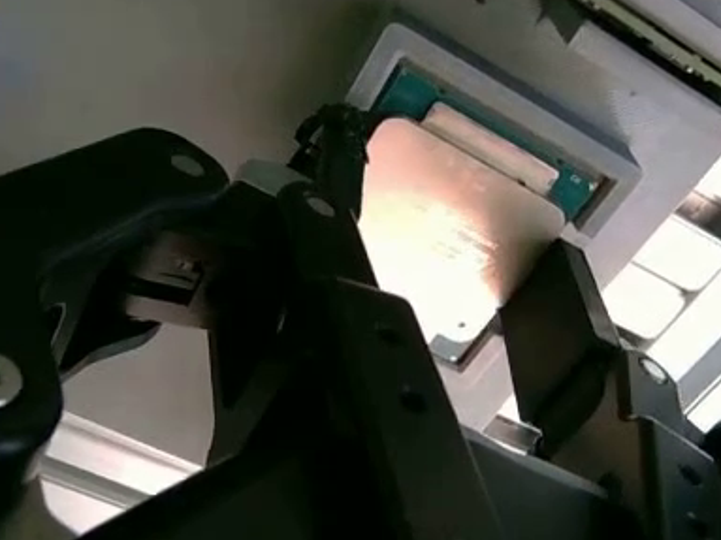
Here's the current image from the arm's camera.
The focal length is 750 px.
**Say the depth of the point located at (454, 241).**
Approximately 15.3 centimetres.

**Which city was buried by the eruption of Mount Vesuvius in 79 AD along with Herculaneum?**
Pompeii

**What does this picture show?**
It shows a black robotic gripper with a shiny, flat plate between its fingers, in front of a pale frame with a teal green interior.

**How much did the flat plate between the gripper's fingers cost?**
The photo doesn't show what the plate cost, so I can't tell.

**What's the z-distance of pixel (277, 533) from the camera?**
That's 7.0 centimetres.

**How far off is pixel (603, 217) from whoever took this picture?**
15.0 centimetres, roughly.

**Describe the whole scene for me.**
A black gripper with jointed fingers reaches in from the bottom and left, with a flat, rounded plate between its fingertips that shines brightly in the middle. Behind the plate is a pale frame with a teal green area inside it. The surroundings are mostly grey, with bright white areas at the right and lower left.

